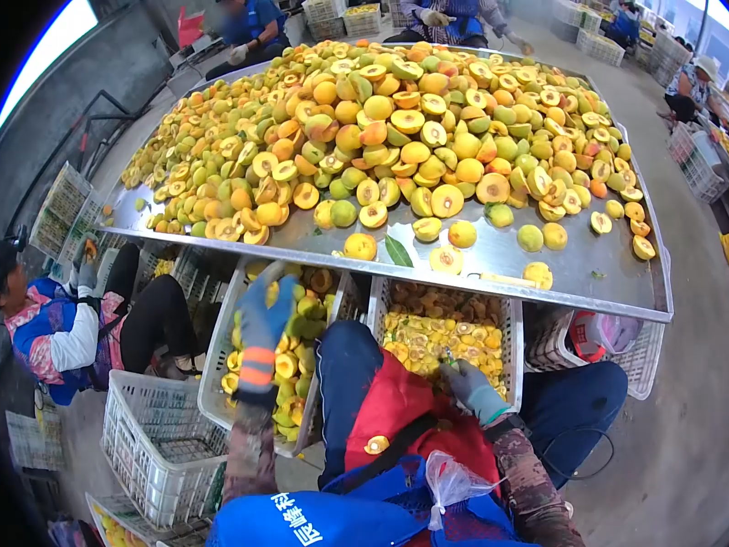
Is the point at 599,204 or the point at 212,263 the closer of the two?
the point at 599,204

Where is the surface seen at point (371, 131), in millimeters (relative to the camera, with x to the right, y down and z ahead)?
(8, -278, 502)

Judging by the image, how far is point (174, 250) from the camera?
1.035m

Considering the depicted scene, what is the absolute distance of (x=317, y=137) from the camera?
0.551 meters

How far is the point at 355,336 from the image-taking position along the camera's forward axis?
1.780 feet

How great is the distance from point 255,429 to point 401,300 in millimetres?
571

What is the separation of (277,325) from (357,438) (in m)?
0.243

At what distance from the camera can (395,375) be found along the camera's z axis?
21.41 inches

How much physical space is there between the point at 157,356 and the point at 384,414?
3.199 ft

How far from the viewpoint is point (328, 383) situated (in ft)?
1.711

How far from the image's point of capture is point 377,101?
1.675 ft

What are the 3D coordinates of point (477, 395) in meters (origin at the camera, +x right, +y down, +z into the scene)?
(0.175, 0.192, 0.385)

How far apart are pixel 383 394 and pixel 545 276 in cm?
37.6

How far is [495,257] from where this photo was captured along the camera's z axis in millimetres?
514

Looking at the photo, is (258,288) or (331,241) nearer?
(258,288)

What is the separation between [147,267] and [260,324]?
1.066 metres

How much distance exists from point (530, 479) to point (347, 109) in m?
0.746

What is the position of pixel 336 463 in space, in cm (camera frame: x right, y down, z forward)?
(-6.2, 34.6, 43.0)

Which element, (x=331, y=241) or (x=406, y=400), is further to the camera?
(x=331, y=241)

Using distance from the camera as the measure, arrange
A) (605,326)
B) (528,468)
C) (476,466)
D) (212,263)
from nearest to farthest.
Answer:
1. (528,468)
2. (476,466)
3. (605,326)
4. (212,263)

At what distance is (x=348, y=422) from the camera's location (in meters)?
0.460

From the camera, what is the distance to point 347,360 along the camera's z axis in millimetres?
517

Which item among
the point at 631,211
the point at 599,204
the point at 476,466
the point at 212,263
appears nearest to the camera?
the point at 476,466
